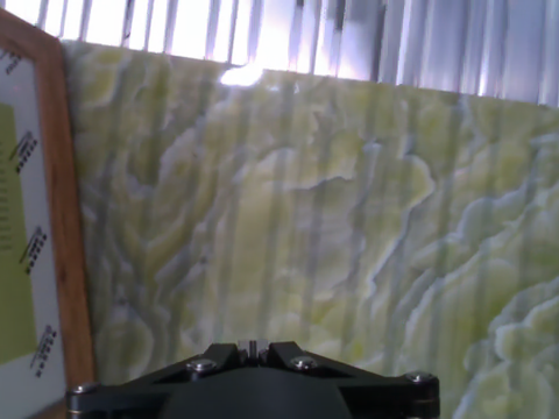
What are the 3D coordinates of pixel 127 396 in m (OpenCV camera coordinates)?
(-0.033, 0.040, 0.113)

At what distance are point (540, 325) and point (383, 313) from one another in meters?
0.15

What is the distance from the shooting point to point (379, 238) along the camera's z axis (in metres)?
0.50

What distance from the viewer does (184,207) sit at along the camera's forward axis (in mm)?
487

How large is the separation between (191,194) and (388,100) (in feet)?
0.68

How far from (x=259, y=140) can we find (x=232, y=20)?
0.12m

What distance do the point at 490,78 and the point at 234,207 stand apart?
0.906ft

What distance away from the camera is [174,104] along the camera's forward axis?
491mm

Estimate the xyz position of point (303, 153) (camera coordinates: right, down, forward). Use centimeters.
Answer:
(2.3, -5.3, 49.7)

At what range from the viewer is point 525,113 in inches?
20.18

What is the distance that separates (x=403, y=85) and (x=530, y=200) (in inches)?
6.40

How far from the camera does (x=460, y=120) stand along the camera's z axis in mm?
508

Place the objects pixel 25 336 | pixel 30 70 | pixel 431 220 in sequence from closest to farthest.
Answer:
pixel 25 336 → pixel 30 70 → pixel 431 220

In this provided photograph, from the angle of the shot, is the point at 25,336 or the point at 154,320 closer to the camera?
the point at 25,336

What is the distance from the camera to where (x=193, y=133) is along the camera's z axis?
0.49 metres

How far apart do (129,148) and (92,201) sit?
0.197 ft

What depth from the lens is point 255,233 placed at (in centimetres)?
49.0

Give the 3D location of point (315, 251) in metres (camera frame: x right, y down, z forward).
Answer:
(0.033, 0.040, 0.493)

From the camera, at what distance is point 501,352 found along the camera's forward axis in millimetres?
500

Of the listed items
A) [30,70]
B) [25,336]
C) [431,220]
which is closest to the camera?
[25,336]

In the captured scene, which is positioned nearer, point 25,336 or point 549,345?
point 25,336

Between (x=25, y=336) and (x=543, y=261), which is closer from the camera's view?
(x=25, y=336)

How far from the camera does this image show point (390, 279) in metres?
0.50
